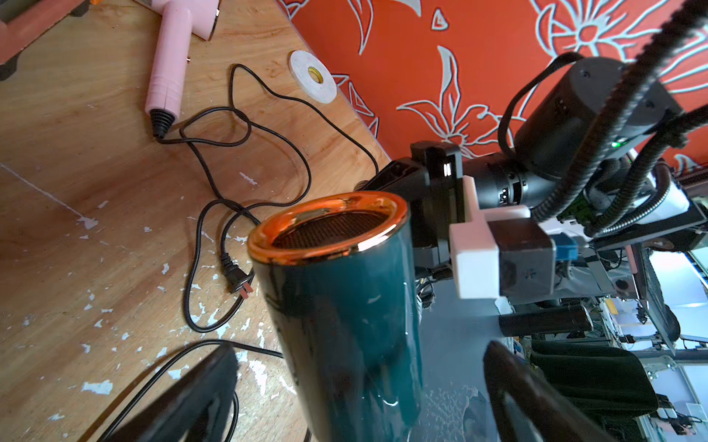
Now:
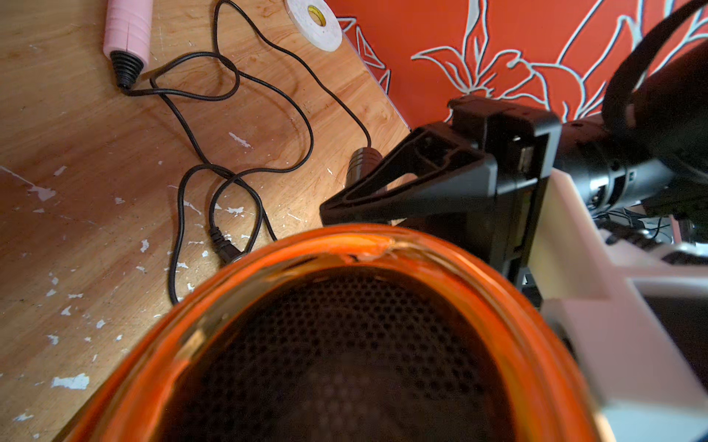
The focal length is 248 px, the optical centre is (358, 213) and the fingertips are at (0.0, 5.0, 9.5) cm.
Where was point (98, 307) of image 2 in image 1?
[124, 320]
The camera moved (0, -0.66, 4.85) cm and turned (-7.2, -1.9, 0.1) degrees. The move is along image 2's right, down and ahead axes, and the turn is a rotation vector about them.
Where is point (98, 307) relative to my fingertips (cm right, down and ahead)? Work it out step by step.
Same point in image 1: (124, 320)
Lens distortion: small
Without the rotation = (124, 320) rotated by (7.2, 1.9, -0.1) degrees = (149, 283)
Disparity in x = 149 - 98 = 51 px
Pixels from centre = 149 - 358 = -209 px
Depth = (focal length * move right - pixels from centre * move ahead) / disparity = (248 * 0 - (-209) * 4.85) / 51 = (0 - (-1013.65)) / 51 = 1013.65 / 51 = 19.9 cm
Right of the camera ≈ -20.9 cm
Down from the camera ≈ 7.0 cm
From the fingertips = (right, down, depth) - fingertips = (-20.9, 7.0, 19.9) - (0.0, 5.0, 9.5) = (-20.9, 2.0, 10.4) cm
Between the fingers? no
